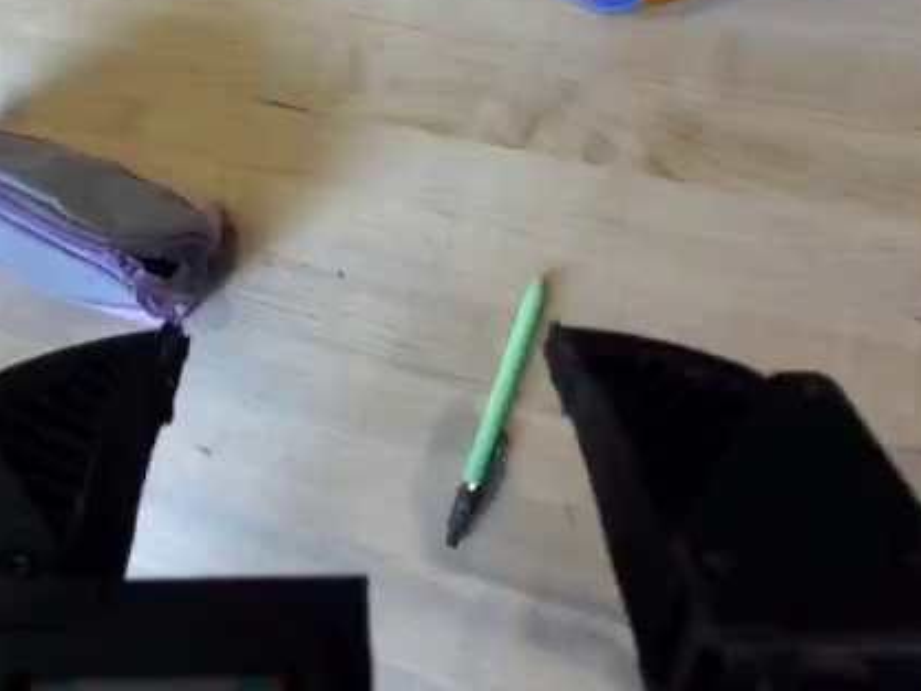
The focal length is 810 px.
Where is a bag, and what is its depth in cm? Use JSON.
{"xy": [40, 217], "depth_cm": 41.4}
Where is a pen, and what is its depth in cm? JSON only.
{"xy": [500, 405], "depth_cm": 42.4}
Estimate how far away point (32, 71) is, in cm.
55.2
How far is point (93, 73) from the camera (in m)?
0.539
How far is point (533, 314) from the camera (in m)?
0.430
